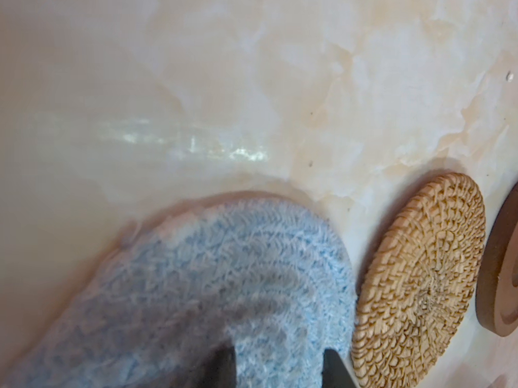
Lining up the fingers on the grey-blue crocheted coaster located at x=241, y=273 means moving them 1.1 centimeters to the left and 1.7 centimeters up.
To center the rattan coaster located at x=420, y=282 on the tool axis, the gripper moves 6.6 centimeters to the right and 3.0 centimeters down.
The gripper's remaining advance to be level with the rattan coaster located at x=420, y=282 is 6.0 centimeters.
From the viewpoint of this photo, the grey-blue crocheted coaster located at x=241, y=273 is 10.1 centimeters away.
